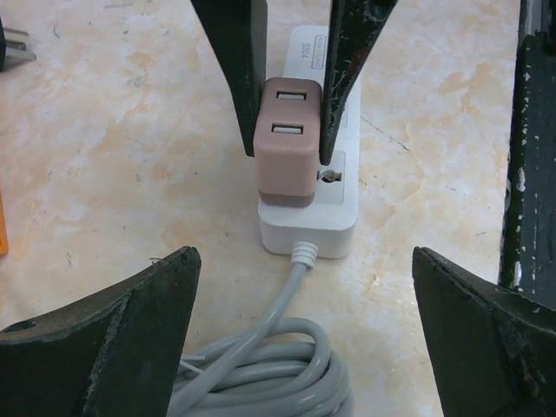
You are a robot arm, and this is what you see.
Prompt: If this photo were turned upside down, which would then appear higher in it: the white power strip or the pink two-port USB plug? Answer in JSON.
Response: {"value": "the white power strip"}

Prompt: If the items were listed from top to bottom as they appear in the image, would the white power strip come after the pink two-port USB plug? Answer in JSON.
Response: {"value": "yes"}

